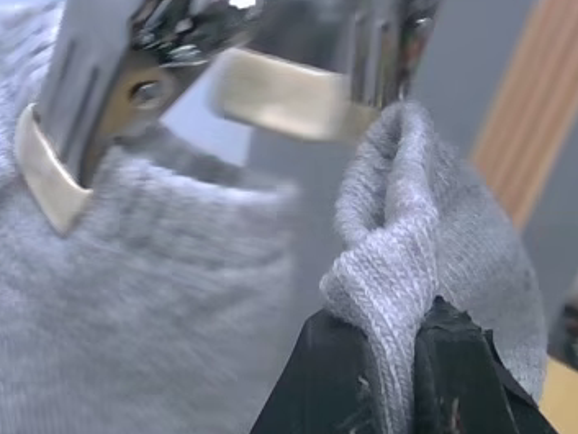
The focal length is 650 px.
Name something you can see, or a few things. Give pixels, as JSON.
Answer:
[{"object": "light grey sock", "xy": [53, 395]}, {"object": "silver clip", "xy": [108, 53]}]

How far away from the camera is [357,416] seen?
0.207 ft

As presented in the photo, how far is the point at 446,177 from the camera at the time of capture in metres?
0.111

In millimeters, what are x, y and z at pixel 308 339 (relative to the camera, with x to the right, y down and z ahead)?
(2, 15, 75)

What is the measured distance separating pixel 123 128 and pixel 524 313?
78 millimetres

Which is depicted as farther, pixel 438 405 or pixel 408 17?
pixel 408 17

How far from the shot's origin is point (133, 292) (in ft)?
0.351

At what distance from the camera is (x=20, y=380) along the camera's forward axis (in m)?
0.109

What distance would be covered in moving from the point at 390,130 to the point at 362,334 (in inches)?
1.81

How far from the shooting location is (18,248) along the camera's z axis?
11.3cm

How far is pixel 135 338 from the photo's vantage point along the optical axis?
0.106 m

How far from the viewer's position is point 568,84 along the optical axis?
34.5 centimetres

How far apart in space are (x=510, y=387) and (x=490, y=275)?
0.141 feet

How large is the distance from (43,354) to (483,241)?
0.255 ft

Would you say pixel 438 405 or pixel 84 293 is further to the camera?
pixel 84 293

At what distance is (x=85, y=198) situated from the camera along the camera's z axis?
0.362ft

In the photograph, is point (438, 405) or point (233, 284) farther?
point (233, 284)

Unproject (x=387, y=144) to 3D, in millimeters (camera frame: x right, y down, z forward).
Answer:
(16, -12, 108)
